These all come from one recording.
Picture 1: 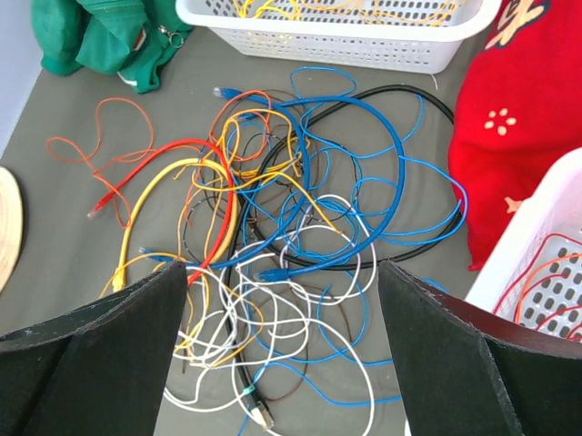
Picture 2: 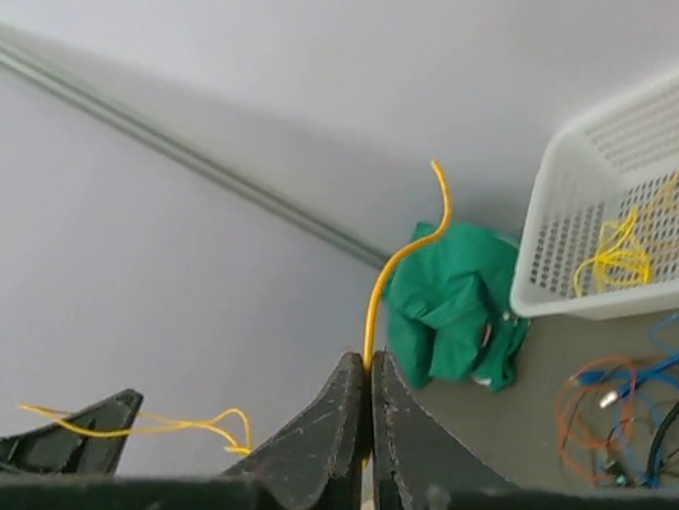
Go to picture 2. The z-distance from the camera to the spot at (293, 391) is 99.3 cm.
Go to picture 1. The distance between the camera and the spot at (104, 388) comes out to 8.1 cm.
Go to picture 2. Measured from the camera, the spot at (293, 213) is 107.4 cm away.
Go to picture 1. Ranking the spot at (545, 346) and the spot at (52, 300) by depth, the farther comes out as the spot at (52, 300).
